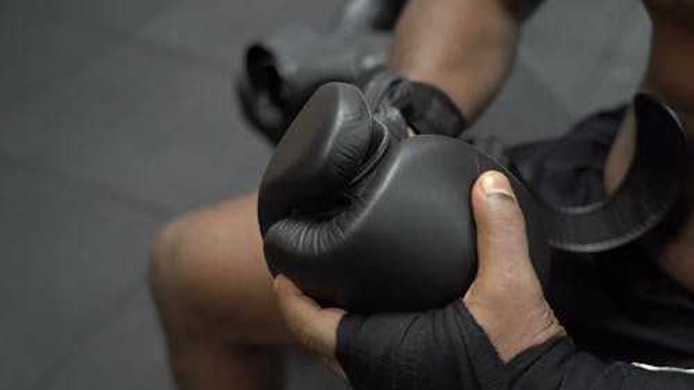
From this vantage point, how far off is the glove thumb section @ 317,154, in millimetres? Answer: 631 millimetres
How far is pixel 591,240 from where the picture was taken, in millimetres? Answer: 813 millimetres
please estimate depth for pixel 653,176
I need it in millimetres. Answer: 803 millimetres
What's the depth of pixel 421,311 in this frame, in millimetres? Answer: 651 millimetres
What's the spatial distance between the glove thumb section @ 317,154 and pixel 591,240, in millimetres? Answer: 276 millimetres
